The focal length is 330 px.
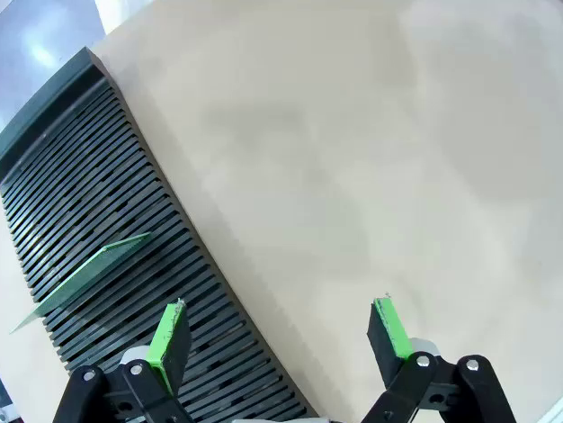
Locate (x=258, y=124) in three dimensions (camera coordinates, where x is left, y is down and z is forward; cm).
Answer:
(1.9, -7.2, 26.4)

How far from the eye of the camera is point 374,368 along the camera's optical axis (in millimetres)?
226

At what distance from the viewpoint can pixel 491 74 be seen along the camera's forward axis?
0.251 m

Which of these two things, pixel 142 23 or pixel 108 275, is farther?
pixel 142 23

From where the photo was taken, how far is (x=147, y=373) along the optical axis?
0.087 meters

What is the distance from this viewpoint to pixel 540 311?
21.6cm

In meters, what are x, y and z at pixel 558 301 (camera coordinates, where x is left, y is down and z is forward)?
(-0.257, 0.082, 0.214)

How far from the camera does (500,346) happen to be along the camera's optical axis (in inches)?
8.50

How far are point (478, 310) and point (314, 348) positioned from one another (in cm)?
13.8

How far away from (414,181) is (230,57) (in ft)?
0.645

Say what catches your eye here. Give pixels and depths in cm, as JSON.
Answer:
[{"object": "PCB", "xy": [84, 271], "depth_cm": 21.3}, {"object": "table", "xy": [372, 157], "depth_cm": 25.1}, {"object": "slotted rack", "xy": [102, 193], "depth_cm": 24.7}]

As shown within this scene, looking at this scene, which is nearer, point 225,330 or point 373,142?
point 225,330

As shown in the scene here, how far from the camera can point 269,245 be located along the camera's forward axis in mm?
249

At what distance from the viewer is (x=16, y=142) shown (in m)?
0.247

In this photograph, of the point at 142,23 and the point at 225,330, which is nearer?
the point at 225,330

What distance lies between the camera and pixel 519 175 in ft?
0.773

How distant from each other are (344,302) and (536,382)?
0.212m

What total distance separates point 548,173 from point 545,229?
0.054 meters
